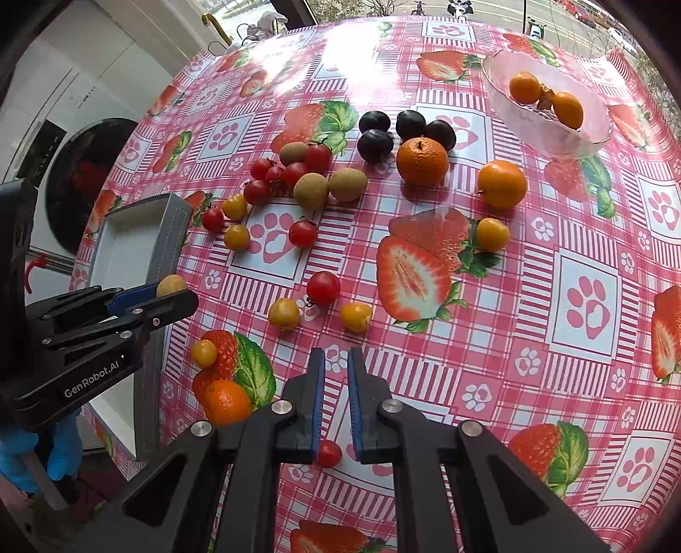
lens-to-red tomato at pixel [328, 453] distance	14.4cm
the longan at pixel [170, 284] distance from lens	16.0cm
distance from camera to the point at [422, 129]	17.1cm
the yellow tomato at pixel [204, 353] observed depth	18.9cm
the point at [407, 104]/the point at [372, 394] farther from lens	the point at [407, 104]
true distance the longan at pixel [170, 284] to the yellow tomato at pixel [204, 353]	6.4cm
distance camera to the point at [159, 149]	33.1cm
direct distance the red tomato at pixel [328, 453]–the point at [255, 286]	13.7cm
